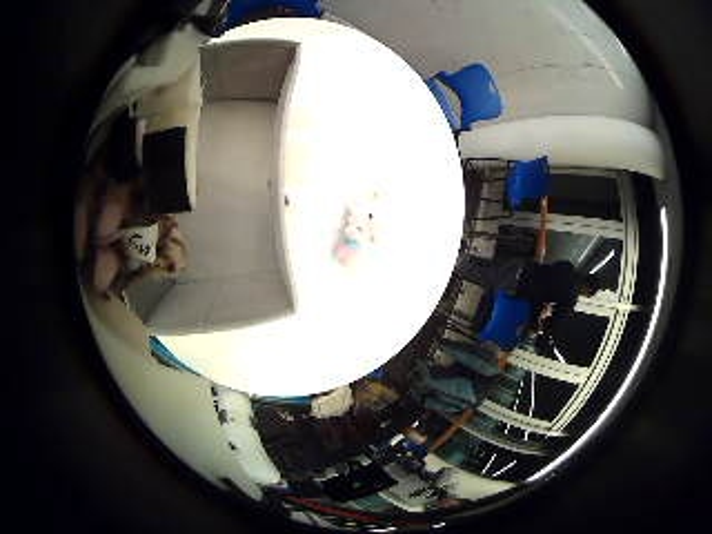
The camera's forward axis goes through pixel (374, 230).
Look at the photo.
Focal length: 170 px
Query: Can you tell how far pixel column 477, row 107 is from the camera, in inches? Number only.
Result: 37.7
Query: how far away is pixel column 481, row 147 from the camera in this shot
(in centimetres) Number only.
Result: 168.4
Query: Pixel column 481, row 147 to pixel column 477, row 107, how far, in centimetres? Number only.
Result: 88.8
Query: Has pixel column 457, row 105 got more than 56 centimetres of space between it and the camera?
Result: Yep
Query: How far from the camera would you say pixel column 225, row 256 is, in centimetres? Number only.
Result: 22.0
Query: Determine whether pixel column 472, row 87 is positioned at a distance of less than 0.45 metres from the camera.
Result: Nope
